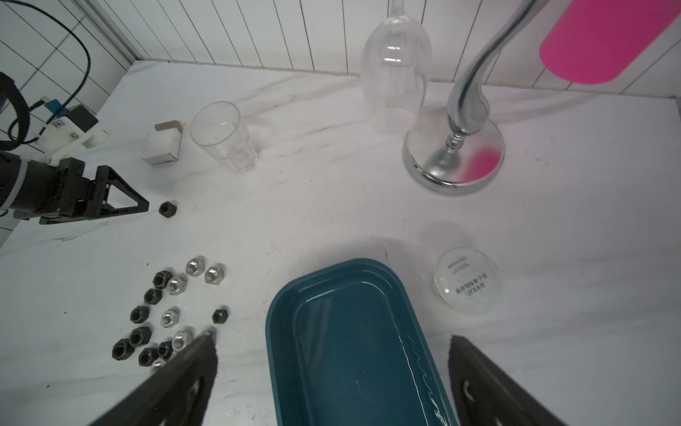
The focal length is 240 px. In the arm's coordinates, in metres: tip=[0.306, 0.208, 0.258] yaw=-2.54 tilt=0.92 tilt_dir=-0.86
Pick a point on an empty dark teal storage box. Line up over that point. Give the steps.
Empty dark teal storage box: pixel (350, 350)
Where the gripper would land: (359, 339)
Error right in the image ≈ -0.012 m
Error up in the image ≈ -0.011 m
Image right, in the arm's axes = (cos(yaw), sin(yaw)) = (cos(-2.54), sin(-2.54)) = (-0.824, -0.566)
Image up, in the arm's axes = (-sin(yaw), cos(yaw)) = (0.566, -0.824)
Move = error right * image right + error up * image up = -0.012 * (-0.824, -0.566) + (-0.011) * (0.566, -0.824) = (0.004, 0.016) m
Goal = tip + move = (0.306, 0.208) + (0.004, 0.016) = (0.310, 0.224) m
Length of the move = sqrt(0.004^2 + 0.016^2) = 0.016 m
Lined up already (within 0.02 m)? 0.016 < 0.02, so yes
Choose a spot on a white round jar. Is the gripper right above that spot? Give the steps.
White round jar: pixel (465, 283)
Where the gripper would land: (359, 339)
Error right in the image ≈ 0.123 m
Error up in the image ≈ 0.054 m
Image right, in the arm's axes = (cos(yaw), sin(yaw)) = (cos(-2.54), sin(-2.54)) = (-0.824, -0.566)
Image up, in the arm's axes = (-sin(yaw), cos(yaw)) = (0.566, -0.824)
Move = error right * image right + error up * image up = 0.123 * (-0.824, -0.566) + 0.054 * (0.566, -0.824) = (-0.071, -0.114) m
Goal = tip + move = (0.306, 0.208) + (-0.071, -0.114) = (0.235, 0.094) m
Length of the move = sqrt((-0.071)^2 + (-0.114)^2) = 0.134 m
Lined up (within 0.02 m)? 0.134 >= 0.02, so no
